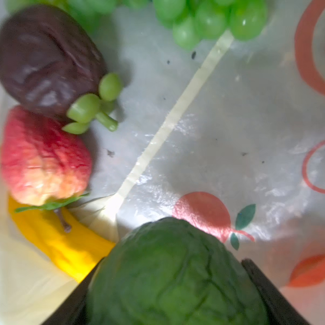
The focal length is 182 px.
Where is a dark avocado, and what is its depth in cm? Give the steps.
Pixel: (48, 59)
Opposite edges: (4, 89), (85, 32)
Apparent span = √((85 − 4)² + (89 − 32)²) = 99 px
Real span ≈ 5.5 cm
Depth = focal length × real span / apparent span = 182 × 5.5 / 99 = 10.1 cm
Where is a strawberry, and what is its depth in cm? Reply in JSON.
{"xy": [45, 157], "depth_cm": 11.3}
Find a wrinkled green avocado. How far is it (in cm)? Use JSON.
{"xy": [177, 287], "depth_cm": 5.9}
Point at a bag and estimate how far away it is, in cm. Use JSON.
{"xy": [239, 141], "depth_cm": 12.1}
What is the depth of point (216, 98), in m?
0.122
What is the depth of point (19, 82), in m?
0.100
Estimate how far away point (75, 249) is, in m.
0.131
